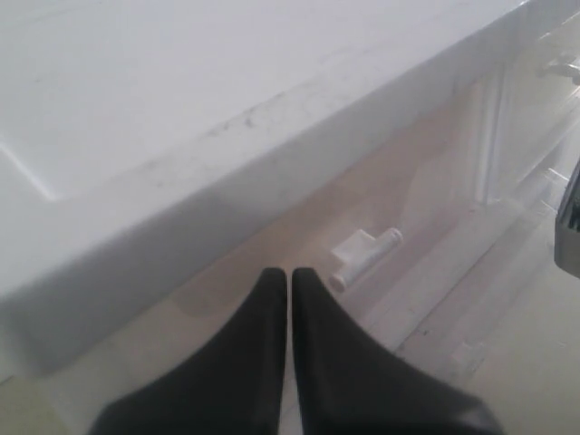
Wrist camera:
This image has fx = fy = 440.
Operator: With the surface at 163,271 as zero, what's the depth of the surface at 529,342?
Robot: It's 21.9 centimetres farther away.
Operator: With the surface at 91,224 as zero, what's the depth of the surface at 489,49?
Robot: It's 8.8 centimetres farther away.
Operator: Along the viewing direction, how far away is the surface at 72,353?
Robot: Looks like 8.8 centimetres.
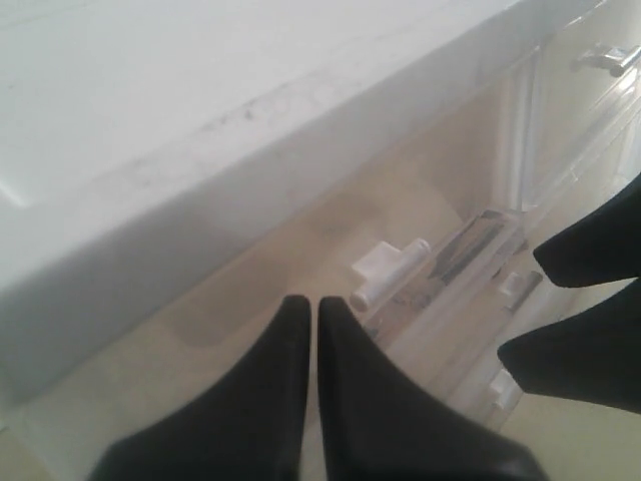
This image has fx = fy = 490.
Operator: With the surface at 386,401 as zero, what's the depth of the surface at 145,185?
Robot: It's 2.2 centimetres farther away.
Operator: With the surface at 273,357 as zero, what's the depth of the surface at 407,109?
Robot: It's 5.0 centimetres farther away.
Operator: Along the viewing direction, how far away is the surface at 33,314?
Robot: Looks like 8.2 centimetres.
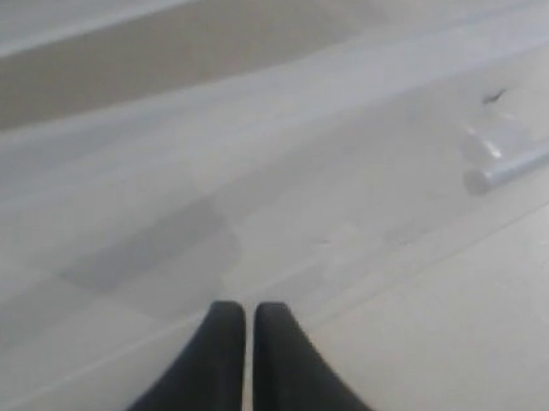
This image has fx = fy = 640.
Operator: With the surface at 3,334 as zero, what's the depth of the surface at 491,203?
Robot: It's 8.2 centimetres farther away.
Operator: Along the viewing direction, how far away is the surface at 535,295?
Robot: Looks like 27.7 centimetres.
